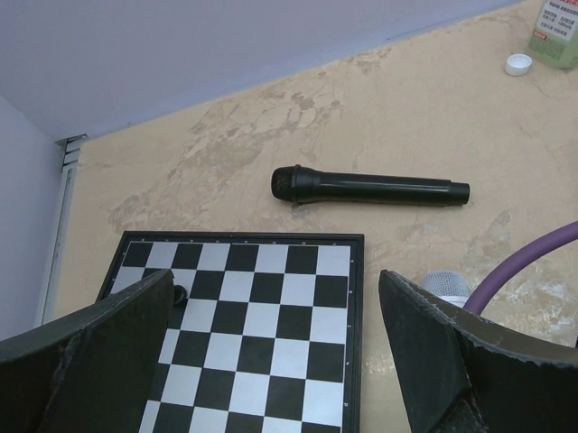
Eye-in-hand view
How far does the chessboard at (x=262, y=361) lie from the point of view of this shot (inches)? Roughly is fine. Around 14 inches
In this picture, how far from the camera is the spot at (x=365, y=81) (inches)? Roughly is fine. Around 22 inches
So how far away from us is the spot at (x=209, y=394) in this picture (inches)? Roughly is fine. Around 13 inches
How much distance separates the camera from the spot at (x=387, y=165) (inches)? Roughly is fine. Around 18 inches
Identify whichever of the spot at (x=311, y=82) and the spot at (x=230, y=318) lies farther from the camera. The spot at (x=311, y=82)
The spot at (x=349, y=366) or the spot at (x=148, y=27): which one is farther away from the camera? The spot at (x=148, y=27)
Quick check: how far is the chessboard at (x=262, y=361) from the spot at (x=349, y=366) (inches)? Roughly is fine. Around 3 inches
